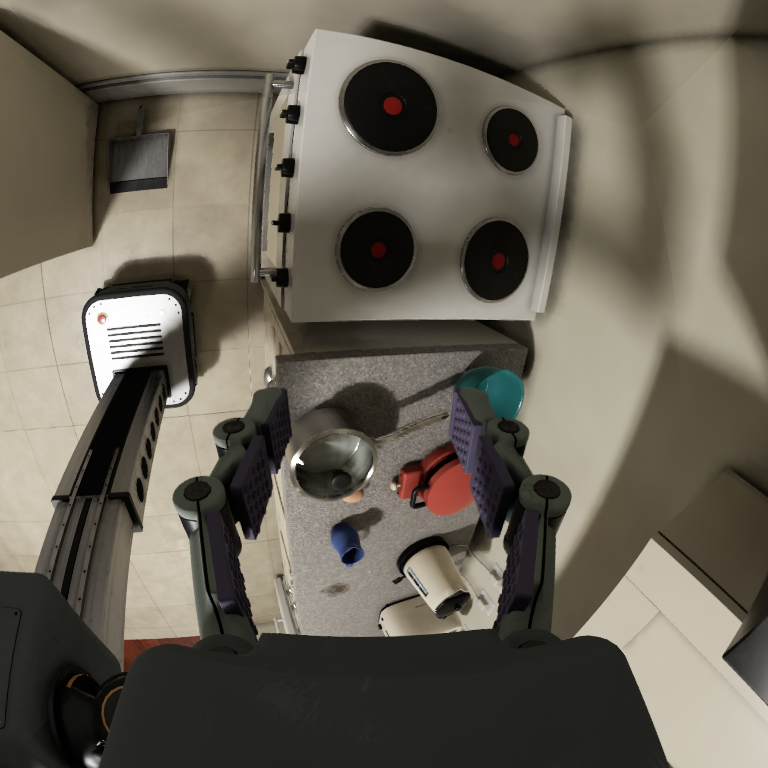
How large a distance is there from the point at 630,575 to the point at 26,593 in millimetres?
708

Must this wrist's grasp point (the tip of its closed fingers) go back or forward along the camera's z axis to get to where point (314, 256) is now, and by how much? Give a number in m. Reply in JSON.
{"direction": "forward", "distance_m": 0.482}

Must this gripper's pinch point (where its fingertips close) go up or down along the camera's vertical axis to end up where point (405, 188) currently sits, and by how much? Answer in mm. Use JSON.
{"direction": "up", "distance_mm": 376}

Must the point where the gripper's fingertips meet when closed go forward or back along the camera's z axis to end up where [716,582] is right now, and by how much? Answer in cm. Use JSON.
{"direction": "forward", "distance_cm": 11.7}

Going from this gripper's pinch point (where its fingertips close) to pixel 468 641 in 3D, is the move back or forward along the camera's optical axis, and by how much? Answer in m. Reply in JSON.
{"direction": "back", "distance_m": 0.092}

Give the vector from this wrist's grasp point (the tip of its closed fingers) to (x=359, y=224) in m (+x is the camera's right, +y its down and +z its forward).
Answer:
(-0.038, -0.297, 0.478)

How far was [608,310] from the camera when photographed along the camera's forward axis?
2.311 feet

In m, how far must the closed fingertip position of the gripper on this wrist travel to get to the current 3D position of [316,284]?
0.55

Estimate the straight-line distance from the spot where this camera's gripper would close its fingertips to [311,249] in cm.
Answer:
55.0

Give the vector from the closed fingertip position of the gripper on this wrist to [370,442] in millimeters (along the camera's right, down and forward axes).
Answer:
(-21, 95, 581)

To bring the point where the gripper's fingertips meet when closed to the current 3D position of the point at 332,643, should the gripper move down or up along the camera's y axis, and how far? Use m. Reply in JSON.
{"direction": "down", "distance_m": 0.021}

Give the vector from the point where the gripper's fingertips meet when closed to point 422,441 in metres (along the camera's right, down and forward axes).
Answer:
(0.099, 0.123, 0.771)

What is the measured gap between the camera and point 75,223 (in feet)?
2.96

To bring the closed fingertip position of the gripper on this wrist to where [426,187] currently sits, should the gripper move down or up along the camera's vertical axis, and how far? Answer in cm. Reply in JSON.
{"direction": "up", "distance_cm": 38.7}

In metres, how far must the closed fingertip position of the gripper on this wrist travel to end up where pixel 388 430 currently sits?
0.72

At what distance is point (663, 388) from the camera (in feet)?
1.95

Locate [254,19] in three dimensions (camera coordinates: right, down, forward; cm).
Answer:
(-31.4, -88.5, 56.4)

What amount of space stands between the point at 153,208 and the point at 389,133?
1095 millimetres

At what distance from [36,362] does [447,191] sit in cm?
174.6

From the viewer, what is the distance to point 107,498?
61.8cm
